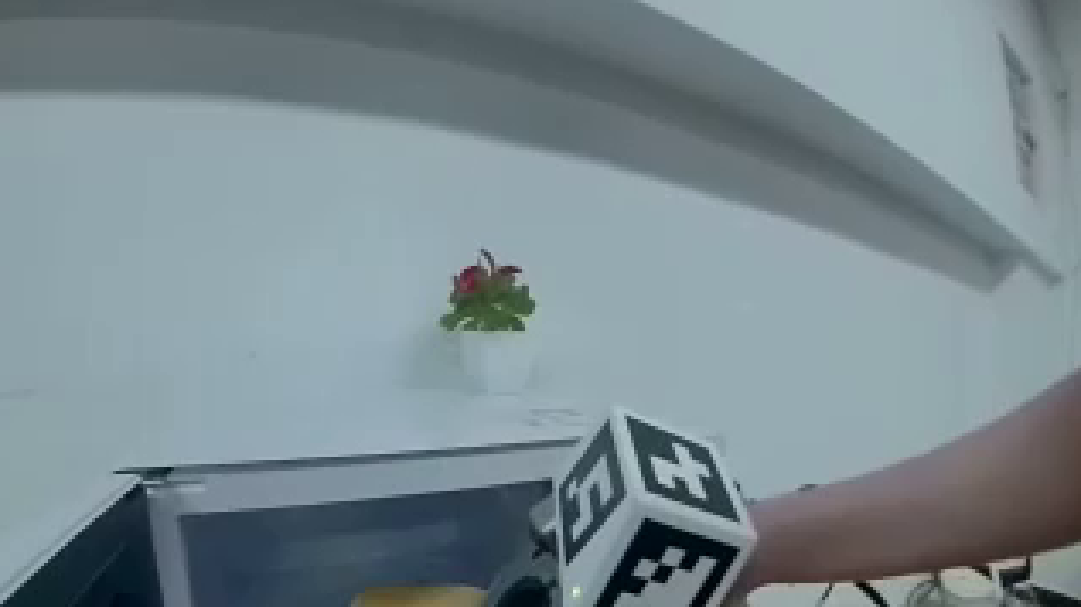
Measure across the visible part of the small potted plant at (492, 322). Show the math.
True size: about 10.1 cm
Edge pixels: (441, 322), (526, 322)
Size in pixels = 526 - 441 = 85 px
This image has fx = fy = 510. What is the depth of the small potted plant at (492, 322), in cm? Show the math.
Depth = focal length * true size / size in pixels = 510 * 10.1 / 85 = 60.6 cm
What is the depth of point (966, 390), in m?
1.41
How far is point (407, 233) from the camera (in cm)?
62.3
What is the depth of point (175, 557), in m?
0.26
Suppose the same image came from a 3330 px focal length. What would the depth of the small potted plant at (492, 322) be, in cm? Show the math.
Depth = focal length * true size / size in pixels = 3330 * 10.1 / 85 = 395.7 cm
